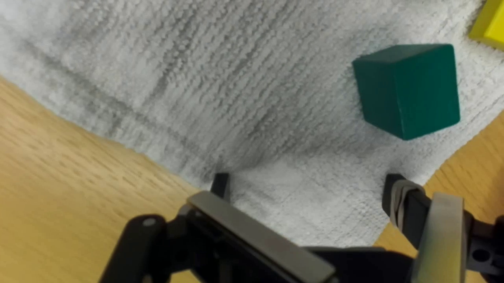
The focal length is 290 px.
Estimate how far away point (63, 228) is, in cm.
16.6
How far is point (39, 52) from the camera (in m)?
0.127
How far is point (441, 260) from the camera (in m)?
0.081
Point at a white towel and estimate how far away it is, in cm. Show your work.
Position in the image: (209, 81)
Edge pixels: (75, 123), (488, 123)
Size in the image = 488 - 75 = 413 px
Real size: about 20.8 cm
Distance = focal length * real size / size in the image = 290 * 20.8 / 413 = 14.6 cm
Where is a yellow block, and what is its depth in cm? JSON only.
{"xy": [487, 32], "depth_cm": 12.8}
